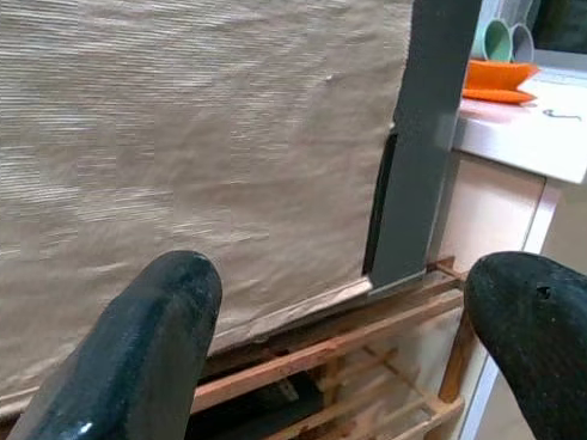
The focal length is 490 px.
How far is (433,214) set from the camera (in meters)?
0.46

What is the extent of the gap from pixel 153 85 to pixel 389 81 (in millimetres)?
175

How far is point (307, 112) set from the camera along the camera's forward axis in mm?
311

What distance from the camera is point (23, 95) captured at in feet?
0.72

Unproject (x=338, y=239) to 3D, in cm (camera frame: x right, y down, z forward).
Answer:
(3.5, 1.6, 37.5)

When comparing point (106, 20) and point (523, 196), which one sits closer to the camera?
point (106, 20)

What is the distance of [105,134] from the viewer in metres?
0.24

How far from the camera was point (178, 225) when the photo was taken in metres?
0.28

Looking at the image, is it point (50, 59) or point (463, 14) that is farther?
point (463, 14)

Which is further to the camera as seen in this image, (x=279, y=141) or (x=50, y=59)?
(x=279, y=141)

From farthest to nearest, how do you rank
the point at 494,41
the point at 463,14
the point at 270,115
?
the point at 494,41
the point at 463,14
the point at 270,115

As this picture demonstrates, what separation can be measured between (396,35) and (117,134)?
0.20m

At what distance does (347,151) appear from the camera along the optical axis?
347 millimetres

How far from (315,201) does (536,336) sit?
10.67 inches

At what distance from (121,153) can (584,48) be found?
98.6cm

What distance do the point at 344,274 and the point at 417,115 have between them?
0.14 metres

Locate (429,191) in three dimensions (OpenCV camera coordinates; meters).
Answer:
(0.126, -0.026, 0.442)

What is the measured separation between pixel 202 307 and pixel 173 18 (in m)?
0.20

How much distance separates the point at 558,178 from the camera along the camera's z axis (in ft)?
1.57

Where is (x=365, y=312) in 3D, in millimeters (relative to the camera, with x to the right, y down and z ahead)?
(68, 88, 448)

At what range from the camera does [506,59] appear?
32.40 inches

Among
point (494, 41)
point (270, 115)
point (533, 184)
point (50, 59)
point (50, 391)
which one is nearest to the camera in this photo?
point (50, 391)

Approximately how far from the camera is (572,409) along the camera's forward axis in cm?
6.8
